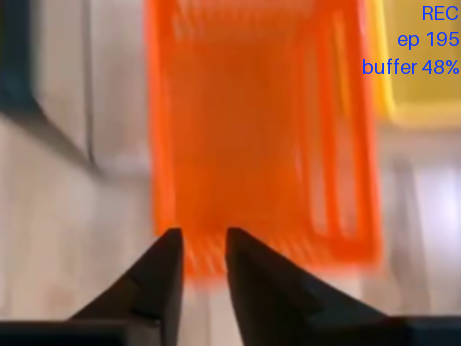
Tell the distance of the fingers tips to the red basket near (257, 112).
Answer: 14.6 cm
